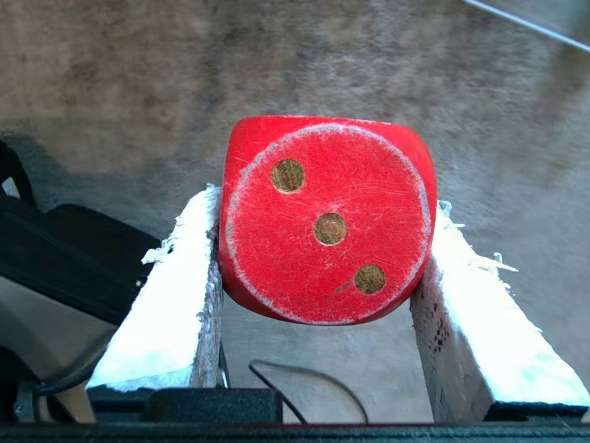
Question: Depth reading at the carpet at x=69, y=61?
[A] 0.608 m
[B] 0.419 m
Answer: B

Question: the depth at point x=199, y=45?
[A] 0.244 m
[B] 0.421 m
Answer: B

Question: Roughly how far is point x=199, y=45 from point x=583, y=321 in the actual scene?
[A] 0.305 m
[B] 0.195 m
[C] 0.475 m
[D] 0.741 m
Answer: D

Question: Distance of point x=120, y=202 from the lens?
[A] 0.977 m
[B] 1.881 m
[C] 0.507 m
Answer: C

